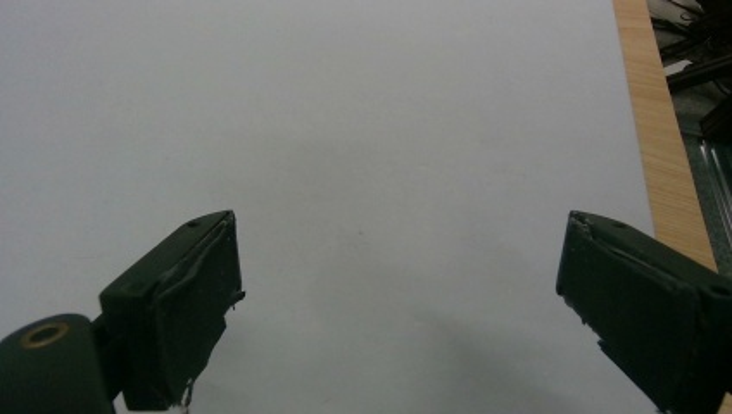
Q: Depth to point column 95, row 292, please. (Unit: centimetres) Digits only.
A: 13.4
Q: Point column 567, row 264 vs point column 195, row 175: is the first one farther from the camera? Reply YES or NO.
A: NO
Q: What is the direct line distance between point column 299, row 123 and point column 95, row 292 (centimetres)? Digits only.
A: 10.8
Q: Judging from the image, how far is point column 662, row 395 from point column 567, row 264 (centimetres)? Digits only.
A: 3.1
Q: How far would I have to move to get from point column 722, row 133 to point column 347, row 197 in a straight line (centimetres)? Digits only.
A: 132.6
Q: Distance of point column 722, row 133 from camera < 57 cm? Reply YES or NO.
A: NO
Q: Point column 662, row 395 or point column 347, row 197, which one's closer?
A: point column 662, row 395
